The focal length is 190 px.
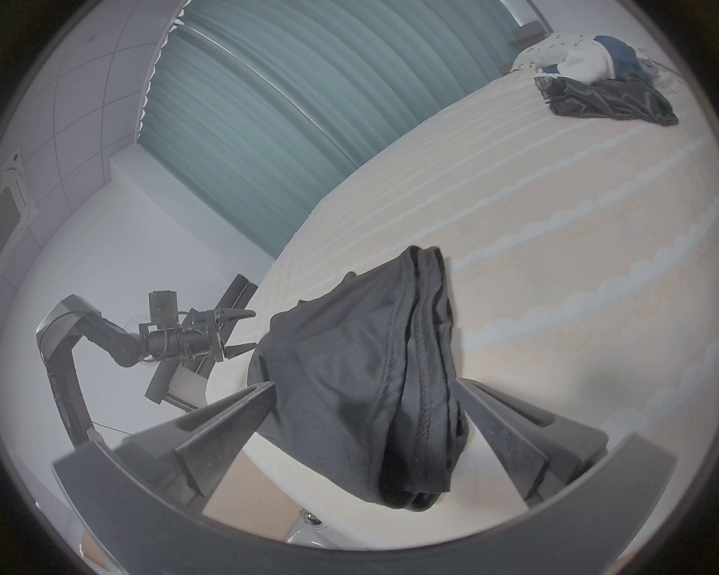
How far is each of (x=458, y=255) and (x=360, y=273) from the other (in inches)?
5.83

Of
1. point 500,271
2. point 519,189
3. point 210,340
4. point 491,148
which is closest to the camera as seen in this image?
point 500,271

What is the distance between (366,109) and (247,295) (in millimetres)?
2158

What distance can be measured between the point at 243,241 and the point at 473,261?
262.4 cm

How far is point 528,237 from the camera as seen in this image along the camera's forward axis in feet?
0.421

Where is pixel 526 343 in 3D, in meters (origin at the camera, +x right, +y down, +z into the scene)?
(0.102, 0.033, 0.093)

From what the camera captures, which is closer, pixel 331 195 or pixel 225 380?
pixel 225 380

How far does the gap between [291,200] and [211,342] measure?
1801 millimetres

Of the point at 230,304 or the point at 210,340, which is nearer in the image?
the point at 210,340

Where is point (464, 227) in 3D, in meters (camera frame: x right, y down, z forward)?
(0.115, -0.066, 0.191)

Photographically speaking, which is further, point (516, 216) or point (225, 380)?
point (225, 380)

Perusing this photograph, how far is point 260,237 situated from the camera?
2213 millimetres

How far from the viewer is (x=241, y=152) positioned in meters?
1.407

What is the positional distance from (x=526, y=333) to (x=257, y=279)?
252.2 centimetres

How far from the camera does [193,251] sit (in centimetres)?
177.0

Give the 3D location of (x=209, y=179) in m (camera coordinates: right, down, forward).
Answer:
(-1.658, -1.204, 1.633)

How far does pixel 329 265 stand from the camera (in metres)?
0.396

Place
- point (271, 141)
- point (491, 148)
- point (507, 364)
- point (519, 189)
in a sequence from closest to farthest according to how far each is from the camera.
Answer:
point (507, 364) < point (519, 189) < point (491, 148) < point (271, 141)

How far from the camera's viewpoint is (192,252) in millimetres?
1763

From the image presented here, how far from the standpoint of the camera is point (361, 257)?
12.52 inches

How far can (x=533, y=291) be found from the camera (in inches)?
4.18

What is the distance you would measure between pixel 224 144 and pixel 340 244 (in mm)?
1977

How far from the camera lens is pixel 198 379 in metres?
1.525
